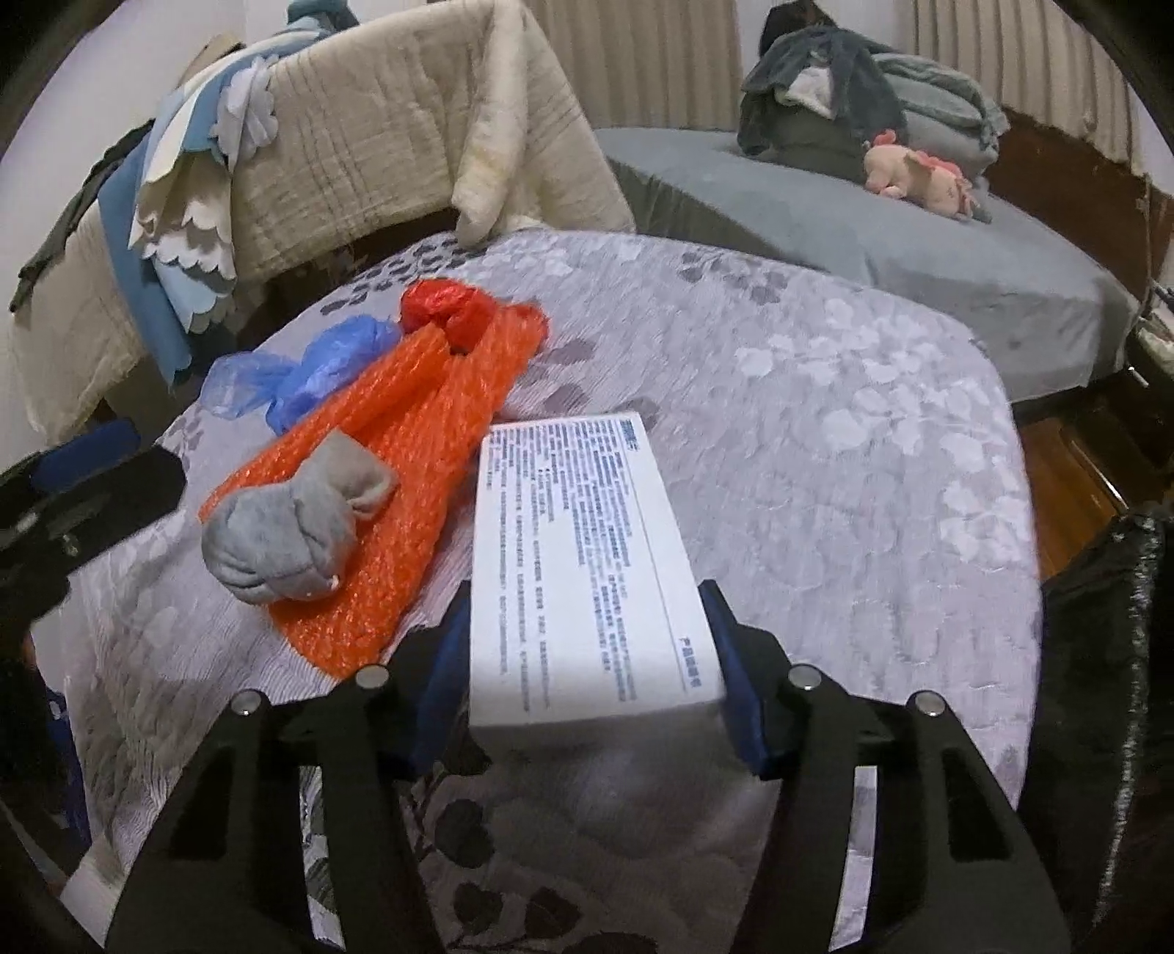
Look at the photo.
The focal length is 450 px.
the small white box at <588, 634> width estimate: 5.5 centimetres
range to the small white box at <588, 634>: 9.7 centimetres
